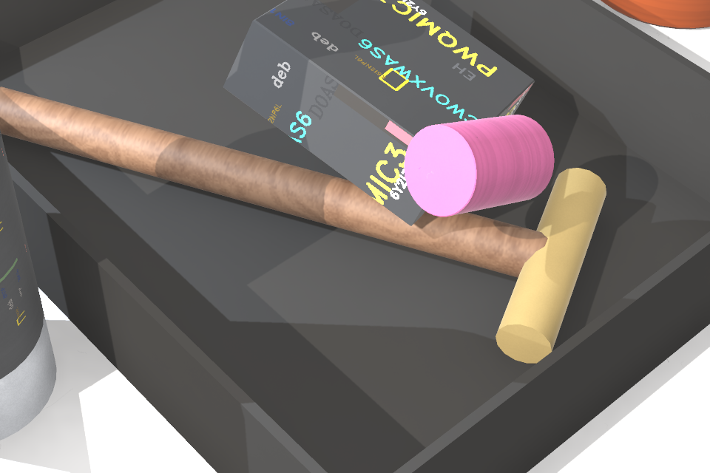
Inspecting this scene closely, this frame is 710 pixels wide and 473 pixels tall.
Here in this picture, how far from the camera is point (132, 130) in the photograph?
2.358 feet

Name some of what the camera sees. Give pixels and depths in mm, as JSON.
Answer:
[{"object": "hammer", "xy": [347, 208], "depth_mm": 688}]

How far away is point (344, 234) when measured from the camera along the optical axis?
2.312 feet

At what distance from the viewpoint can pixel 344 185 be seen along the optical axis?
27.27 inches

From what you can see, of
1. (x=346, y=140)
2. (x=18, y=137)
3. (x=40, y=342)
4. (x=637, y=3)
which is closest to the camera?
(x=40, y=342)

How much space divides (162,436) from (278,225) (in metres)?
0.137

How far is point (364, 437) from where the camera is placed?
620 mm

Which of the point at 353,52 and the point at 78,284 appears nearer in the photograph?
the point at 78,284

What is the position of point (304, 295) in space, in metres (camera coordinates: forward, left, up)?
(0.676, 0.025, -0.029)

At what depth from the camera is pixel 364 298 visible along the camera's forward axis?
0.676m

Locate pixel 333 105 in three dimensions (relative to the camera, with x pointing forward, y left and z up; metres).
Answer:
(0.660, 0.010, 0.063)

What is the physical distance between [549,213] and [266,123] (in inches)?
6.78

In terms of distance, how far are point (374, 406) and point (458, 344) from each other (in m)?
0.055

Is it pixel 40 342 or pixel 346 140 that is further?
pixel 346 140

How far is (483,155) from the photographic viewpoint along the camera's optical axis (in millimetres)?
597

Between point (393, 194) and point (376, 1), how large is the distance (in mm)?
113

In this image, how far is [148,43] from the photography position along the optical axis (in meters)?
0.807

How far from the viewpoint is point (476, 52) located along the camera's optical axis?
722mm
